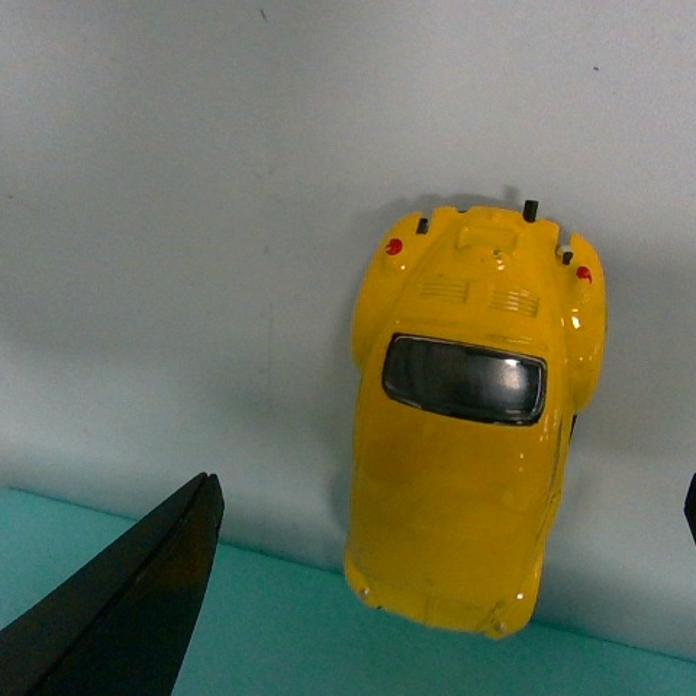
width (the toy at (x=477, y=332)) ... 3.7 cm
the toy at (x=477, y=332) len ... 7.9 cm
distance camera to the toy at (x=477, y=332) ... 9.1 cm
